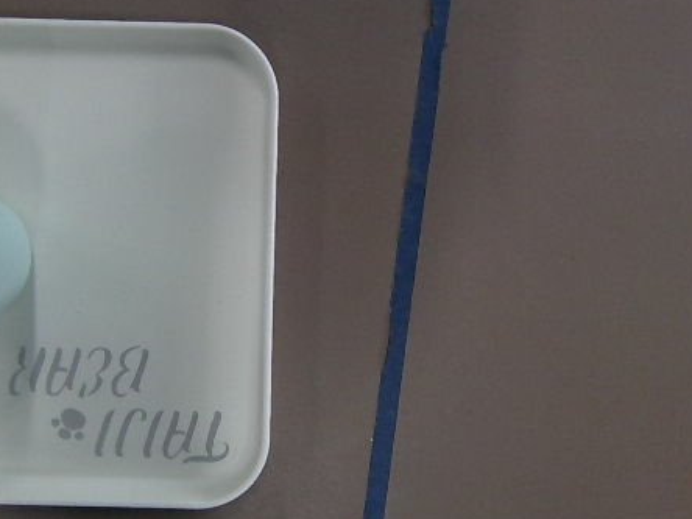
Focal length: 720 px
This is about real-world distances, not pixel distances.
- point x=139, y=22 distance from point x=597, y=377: 27.3 centimetres
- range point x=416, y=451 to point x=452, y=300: 7.5 centimetres
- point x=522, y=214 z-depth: 34.7 centimetres
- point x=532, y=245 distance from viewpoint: 34.9 centimetres
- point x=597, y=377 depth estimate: 35.6 centimetres
